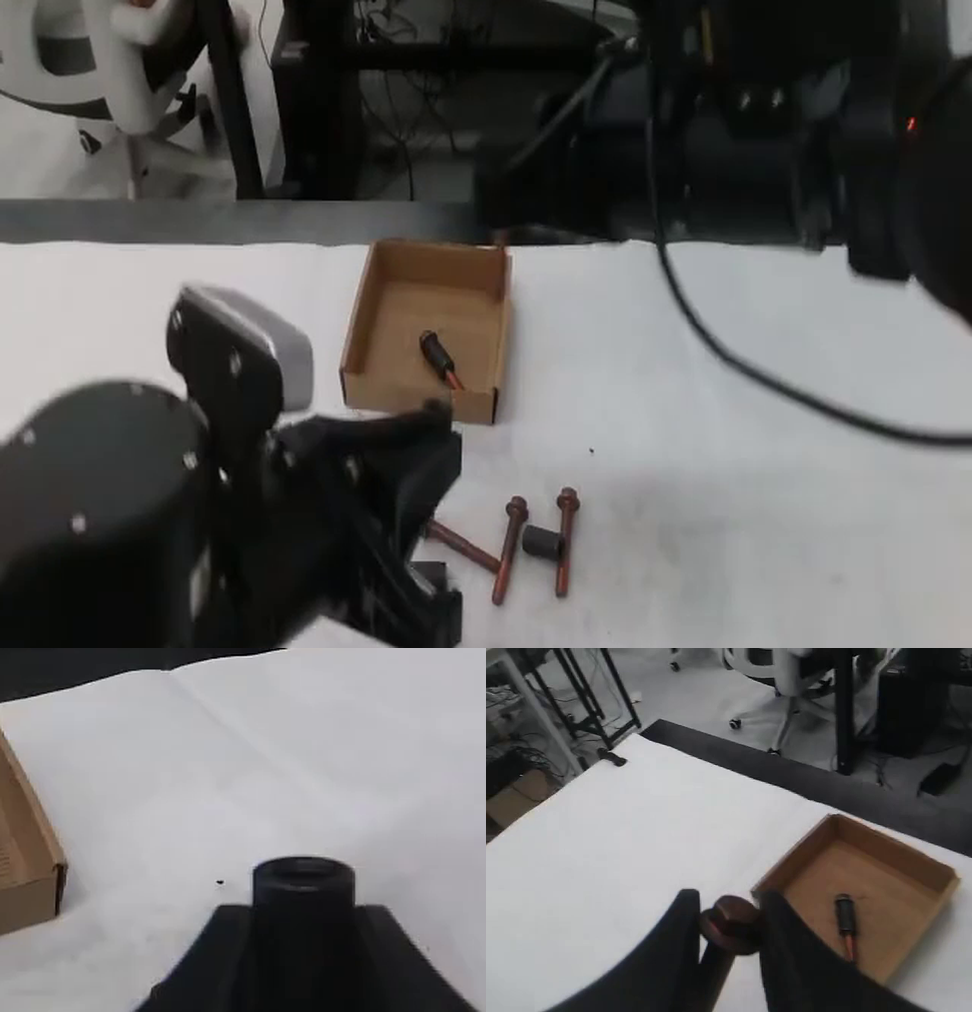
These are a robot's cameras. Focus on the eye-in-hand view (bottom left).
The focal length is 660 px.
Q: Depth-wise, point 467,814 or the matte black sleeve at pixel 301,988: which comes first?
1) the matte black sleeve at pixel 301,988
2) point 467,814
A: 1
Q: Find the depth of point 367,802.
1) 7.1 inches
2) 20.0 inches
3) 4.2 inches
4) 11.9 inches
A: 2
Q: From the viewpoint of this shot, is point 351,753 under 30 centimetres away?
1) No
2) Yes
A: 1
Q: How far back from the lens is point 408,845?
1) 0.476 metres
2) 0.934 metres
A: 1
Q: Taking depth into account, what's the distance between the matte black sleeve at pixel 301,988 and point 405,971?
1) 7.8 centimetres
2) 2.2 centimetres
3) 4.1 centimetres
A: 2
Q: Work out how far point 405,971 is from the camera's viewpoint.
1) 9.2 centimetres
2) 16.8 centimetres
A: 1
